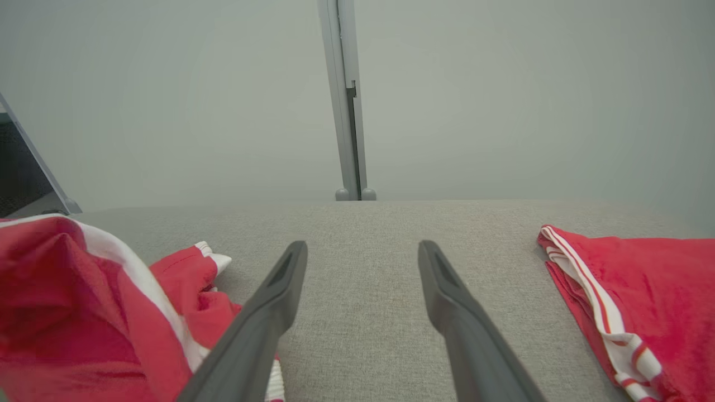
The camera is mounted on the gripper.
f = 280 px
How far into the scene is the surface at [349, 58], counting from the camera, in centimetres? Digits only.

60

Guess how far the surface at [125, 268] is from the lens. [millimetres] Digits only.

192

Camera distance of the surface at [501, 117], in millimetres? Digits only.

607

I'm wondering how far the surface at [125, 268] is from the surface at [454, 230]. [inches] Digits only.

12

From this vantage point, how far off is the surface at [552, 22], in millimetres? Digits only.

502

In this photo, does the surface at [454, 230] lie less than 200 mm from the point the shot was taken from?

no

